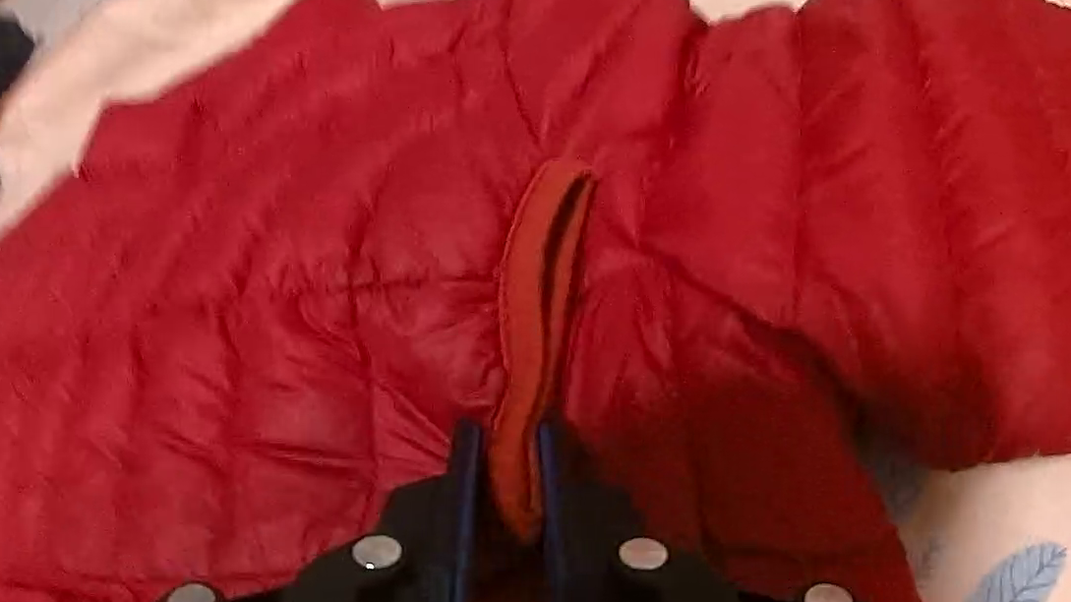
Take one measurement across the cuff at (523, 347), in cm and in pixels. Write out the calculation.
Real size ≈ 1.4 cm
Edge pixels: (500, 344), (566, 354)
Size in pixels = √((566 − 500)² + (354 − 344)²) = 67 px
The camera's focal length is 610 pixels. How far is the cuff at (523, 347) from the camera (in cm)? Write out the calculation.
Depth = focal length × real size / size in pixels = 610 × 1.4 / 67 = 12.7 cm
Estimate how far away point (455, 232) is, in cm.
15.0
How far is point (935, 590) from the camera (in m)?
0.088
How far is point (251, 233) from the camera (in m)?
0.186
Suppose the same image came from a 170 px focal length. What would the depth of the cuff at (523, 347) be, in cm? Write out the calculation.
Depth = focal length × real size / size in pixels = 170 × 1.4 / 67 = 3.6 cm
